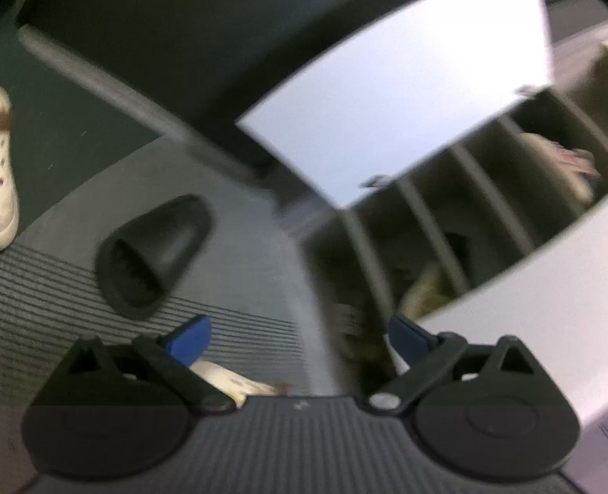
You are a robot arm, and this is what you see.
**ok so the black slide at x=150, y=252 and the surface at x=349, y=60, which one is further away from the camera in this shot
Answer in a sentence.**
The surface at x=349, y=60 sits farther back.

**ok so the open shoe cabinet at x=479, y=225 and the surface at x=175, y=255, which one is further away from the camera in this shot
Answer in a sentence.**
The open shoe cabinet at x=479, y=225 sits farther back.

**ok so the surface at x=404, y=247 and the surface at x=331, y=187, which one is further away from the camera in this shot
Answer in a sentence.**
The surface at x=404, y=247 sits farther back.

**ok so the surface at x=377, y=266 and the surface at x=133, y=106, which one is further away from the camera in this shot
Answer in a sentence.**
The surface at x=377, y=266 sits farther back.

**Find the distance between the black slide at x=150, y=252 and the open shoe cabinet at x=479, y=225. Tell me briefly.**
~874 mm

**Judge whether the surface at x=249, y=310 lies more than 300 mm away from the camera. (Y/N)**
Y

